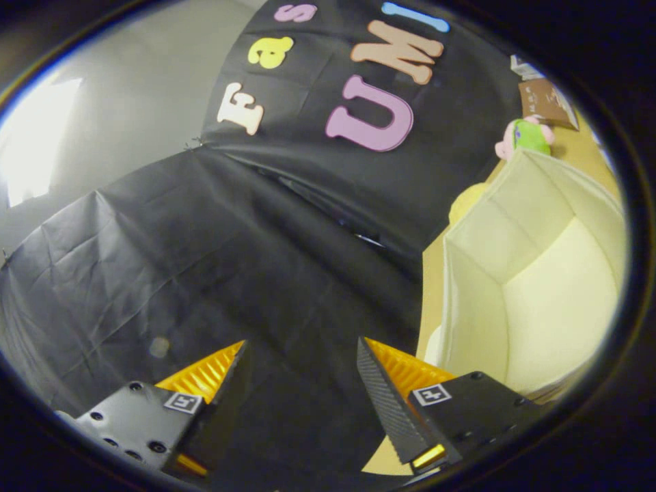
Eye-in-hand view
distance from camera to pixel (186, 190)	0.780m.
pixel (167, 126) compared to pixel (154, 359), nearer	Pixel (154, 359).
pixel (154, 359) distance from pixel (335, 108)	1.125m.
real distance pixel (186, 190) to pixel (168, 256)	0.379m.
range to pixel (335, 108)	0.724m.
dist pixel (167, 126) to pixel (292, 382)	1.464m.
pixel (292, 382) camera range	0.467m.
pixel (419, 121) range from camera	0.649m.
